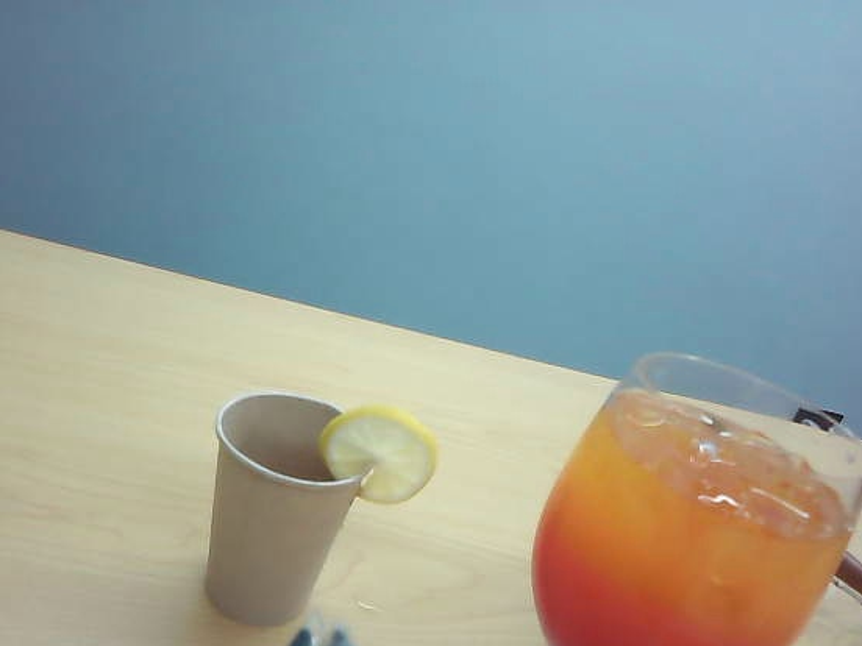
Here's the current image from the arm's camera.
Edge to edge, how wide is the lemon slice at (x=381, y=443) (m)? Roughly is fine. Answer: 0.03
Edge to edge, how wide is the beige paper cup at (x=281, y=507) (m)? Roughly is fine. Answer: 0.06
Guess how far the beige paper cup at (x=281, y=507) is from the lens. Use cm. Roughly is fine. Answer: 30
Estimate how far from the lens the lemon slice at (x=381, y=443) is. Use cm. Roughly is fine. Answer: 31
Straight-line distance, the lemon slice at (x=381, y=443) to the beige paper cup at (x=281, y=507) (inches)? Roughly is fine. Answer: 2
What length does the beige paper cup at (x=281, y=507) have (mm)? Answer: 110
